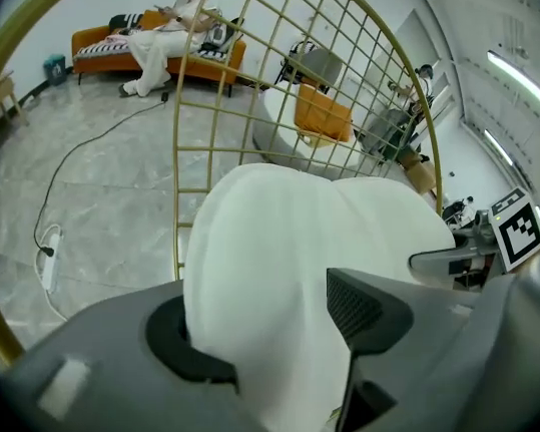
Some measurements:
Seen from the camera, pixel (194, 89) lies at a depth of 41.7 inches.
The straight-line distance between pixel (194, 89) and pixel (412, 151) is 174.7 inches.
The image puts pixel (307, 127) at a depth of 39.5 inches.
